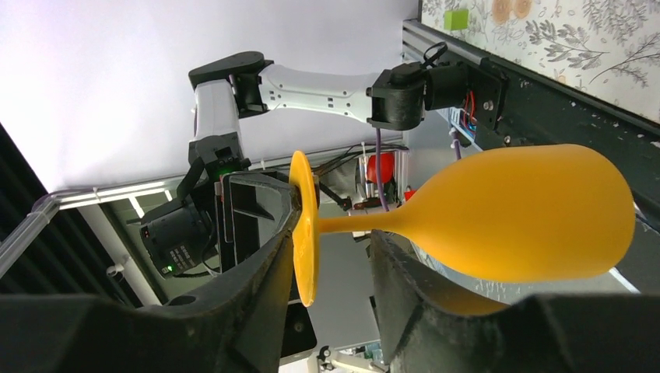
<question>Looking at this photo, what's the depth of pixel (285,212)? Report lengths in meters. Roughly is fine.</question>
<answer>0.19 m</answer>
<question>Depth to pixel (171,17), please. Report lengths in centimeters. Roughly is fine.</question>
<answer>67 cm</answer>
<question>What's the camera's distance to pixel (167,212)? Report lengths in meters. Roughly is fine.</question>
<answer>0.33 m</answer>
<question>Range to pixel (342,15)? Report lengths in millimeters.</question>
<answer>718 mm</answer>
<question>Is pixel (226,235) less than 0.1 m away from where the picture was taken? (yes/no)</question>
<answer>no</answer>
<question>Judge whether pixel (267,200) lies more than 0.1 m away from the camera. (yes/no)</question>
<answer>yes</answer>
